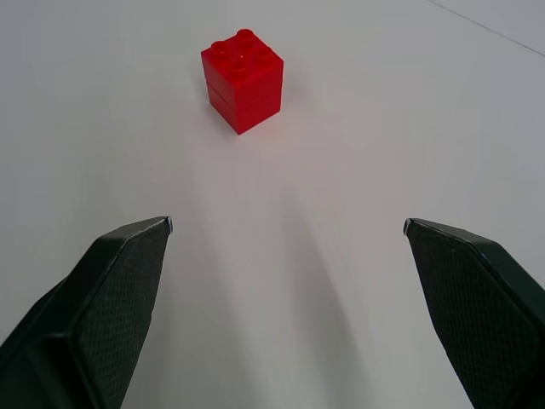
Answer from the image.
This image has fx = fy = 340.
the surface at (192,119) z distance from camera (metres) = 0.200
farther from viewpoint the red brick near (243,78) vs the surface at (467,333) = red brick near (243,78)
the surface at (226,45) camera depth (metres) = 0.171
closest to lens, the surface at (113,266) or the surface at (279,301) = surface at (113,266)
